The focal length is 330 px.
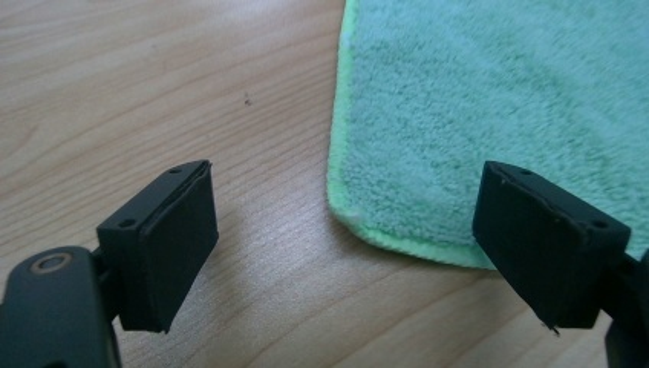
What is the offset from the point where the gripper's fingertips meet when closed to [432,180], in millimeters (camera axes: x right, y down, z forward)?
(33, 3, 9)

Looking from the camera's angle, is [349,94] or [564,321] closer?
[564,321]

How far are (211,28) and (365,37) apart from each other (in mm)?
66

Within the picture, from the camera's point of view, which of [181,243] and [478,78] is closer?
[181,243]

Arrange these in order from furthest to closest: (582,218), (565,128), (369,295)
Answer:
(565,128) → (369,295) → (582,218)

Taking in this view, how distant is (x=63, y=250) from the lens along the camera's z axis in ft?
0.21

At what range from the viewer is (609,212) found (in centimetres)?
11.0

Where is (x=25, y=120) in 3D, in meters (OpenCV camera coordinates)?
(-0.112, -0.024, 0.124)

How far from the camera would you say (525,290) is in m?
0.08

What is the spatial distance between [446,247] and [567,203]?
0.137ft

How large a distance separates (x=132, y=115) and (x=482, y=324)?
0.14 m

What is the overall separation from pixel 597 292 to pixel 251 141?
105 millimetres

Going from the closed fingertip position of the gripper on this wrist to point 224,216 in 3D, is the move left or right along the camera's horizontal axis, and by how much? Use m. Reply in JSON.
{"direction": "left", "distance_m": 0.038}

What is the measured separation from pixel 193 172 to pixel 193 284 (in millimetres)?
38

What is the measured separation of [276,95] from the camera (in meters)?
0.13

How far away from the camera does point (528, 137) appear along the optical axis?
0.12m

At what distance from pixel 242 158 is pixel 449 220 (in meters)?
0.07

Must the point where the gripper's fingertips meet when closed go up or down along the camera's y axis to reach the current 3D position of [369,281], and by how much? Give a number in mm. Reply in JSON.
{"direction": "down", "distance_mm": 35}

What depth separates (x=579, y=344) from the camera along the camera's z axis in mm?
96

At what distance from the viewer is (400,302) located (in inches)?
3.95

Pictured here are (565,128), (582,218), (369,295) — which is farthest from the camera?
(565,128)

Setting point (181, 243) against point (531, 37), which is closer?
point (181, 243)

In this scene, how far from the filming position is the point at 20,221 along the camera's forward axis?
10.9 centimetres

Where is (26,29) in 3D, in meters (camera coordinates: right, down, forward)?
(-0.127, -0.066, 0.141)

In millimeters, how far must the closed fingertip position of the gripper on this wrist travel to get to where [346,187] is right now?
9

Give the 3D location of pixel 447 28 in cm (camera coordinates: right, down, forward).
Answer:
(5.4, -6.8, 14.4)

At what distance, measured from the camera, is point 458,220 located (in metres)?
0.11
